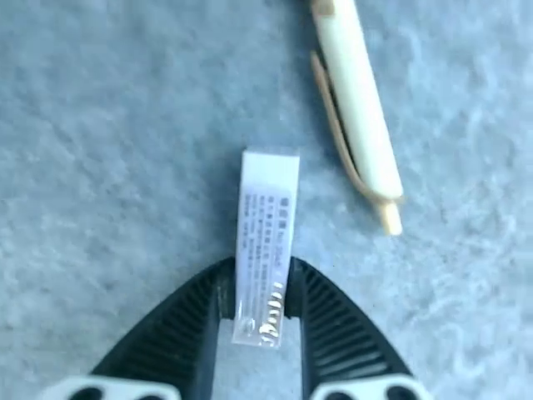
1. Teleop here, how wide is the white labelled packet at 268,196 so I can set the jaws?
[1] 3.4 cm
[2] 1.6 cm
2
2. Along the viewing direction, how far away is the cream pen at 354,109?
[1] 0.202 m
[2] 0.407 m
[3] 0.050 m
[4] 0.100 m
4
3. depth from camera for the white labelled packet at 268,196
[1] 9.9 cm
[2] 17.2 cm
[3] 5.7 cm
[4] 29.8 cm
1
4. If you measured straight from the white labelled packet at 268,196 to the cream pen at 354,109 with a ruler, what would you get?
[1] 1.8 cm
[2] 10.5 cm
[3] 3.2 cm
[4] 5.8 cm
3
